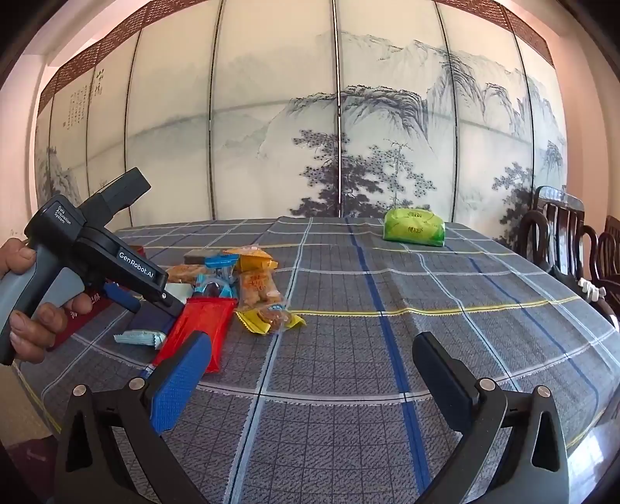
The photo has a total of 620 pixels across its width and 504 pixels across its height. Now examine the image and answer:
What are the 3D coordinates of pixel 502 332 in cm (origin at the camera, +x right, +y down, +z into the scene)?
(20.7, 7.5, 18.9)

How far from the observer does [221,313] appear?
226mm

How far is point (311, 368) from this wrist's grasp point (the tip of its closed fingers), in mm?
66

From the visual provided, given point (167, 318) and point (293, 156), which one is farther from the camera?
point (293, 156)

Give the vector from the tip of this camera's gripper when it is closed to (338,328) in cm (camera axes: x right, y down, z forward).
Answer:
(2.5, 2.7, 9.5)

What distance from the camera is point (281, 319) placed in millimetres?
213

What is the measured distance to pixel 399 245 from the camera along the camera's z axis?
0.46 m

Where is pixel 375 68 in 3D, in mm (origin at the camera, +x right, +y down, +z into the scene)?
(239, -721, 639)

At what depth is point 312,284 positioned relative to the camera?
311 mm

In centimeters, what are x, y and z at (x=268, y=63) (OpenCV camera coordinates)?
(-15.9, -74.9, 65.2)

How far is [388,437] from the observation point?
0.11 metres

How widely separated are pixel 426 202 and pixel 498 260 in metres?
0.52

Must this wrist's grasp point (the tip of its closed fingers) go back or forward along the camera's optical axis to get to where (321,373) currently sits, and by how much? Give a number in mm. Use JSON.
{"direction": "forward", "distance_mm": 41}

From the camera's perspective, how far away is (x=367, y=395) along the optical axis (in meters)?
0.15

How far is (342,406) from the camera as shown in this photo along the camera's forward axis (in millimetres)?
140

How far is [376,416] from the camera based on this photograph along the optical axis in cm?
13.0

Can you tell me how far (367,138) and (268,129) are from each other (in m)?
0.36

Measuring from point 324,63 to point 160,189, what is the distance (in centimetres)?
84.9

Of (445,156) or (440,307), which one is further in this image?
(445,156)

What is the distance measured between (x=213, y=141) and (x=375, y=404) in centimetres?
95.5

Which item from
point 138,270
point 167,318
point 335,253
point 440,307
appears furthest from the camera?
point 335,253

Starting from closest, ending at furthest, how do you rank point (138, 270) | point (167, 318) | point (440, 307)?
point (138, 270) < point (167, 318) < point (440, 307)

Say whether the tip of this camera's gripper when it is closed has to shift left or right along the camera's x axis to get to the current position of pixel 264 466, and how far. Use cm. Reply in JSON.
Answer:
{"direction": "left", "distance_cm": 2.8}

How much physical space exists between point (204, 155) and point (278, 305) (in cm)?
83.8

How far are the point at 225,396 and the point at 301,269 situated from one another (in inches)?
9.19

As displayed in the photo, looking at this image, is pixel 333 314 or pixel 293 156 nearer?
pixel 333 314

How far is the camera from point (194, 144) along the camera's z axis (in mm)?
787
